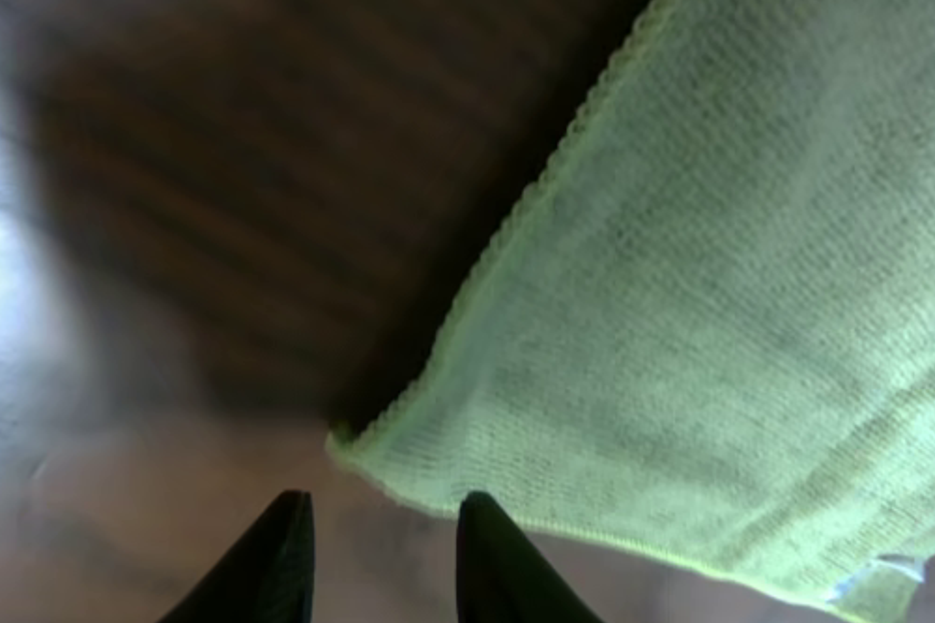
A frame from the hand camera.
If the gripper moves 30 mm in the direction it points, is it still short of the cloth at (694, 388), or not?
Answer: yes
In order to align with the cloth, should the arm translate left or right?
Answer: The answer is right.
